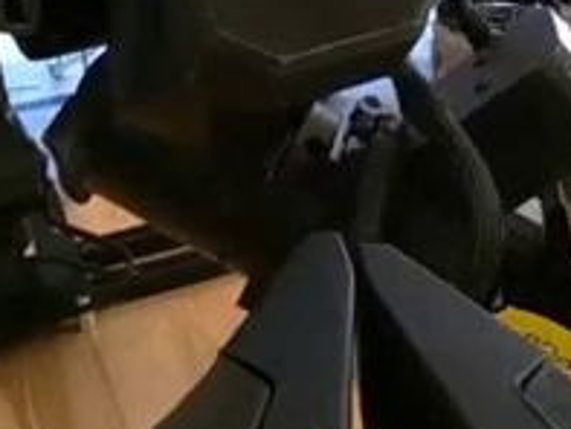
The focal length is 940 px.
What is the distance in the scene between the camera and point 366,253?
0.332 ft

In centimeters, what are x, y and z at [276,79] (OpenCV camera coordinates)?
(-0.2, -2.9, 20.1)

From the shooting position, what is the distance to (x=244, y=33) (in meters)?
0.194

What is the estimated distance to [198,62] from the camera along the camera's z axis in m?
0.203

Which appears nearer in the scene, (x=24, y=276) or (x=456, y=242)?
(x=456, y=242)

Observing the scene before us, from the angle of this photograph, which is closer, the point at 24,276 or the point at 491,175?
the point at 491,175

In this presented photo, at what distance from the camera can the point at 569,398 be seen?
0.070 meters

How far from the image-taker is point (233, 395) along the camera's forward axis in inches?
2.75

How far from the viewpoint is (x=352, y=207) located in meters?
0.267

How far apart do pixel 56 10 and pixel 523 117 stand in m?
0.133

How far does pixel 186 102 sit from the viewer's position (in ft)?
0.723

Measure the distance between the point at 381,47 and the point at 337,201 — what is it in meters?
0.068

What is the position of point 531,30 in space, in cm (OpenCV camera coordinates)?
(6.9, -5.2, 26.1)

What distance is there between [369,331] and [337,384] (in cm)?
1.7

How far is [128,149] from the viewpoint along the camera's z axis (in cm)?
26.2

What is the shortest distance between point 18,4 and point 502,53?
0.141m

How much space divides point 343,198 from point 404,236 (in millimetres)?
21

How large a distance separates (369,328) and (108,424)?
57.7 centimetres

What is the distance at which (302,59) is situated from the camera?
199 mm

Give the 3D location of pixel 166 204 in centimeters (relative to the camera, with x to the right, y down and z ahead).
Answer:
(-3.4, -0.3, 27.1)
